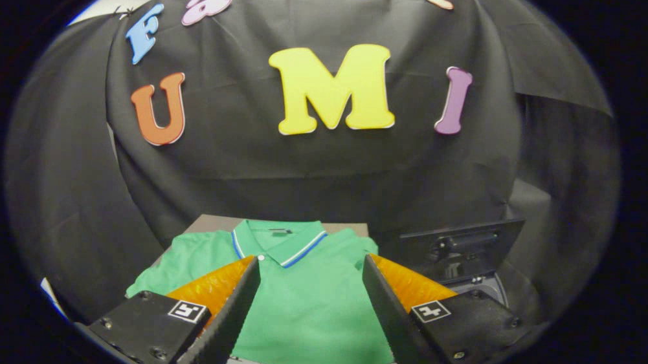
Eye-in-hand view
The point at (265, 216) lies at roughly 809 millimetres from the camera.
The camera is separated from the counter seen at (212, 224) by 400 millimetres.
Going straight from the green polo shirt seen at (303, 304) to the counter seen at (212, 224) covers 298 millimetres.
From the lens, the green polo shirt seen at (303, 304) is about 209 millimetres away.
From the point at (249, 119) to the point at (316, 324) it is 644 millimetres.
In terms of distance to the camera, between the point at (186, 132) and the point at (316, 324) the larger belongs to the point at (186, 132).
